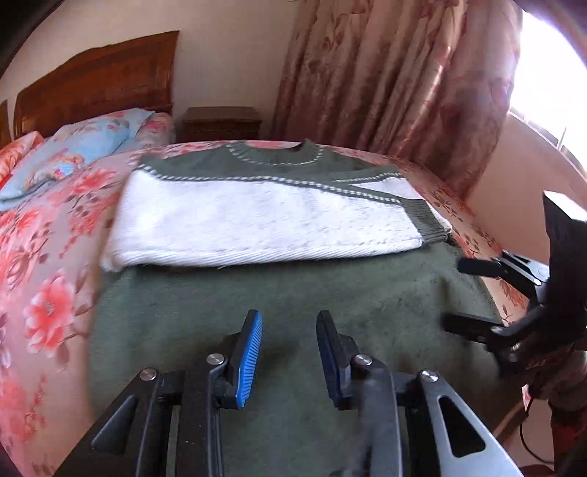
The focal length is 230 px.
- far object the spot at pixel (127, 161) vs the spot at pixel (199, 375): The spot at pixel (127, 161).
- camera range to the spot at pixel (442, 166): 49.5 centimetres.
- depth at the spot at pixel (222, 338): 14.0 centimetres.
